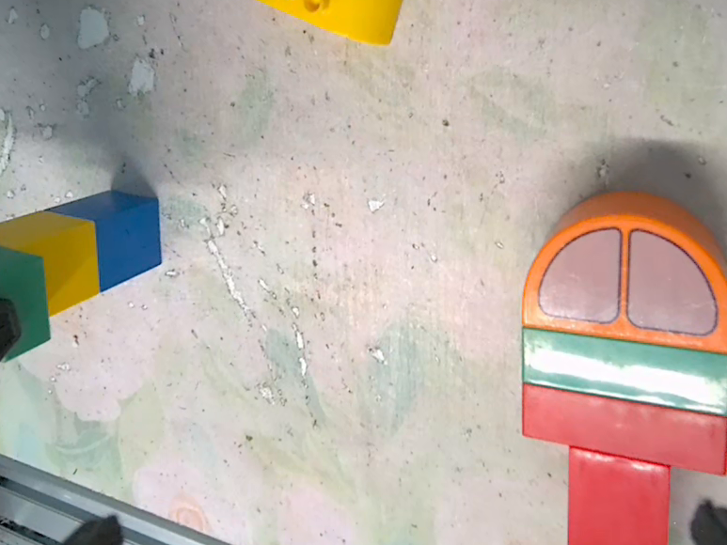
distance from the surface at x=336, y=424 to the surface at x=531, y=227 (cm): 12.8
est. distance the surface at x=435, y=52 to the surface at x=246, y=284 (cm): 13.5
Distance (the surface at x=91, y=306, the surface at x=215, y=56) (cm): 15.5
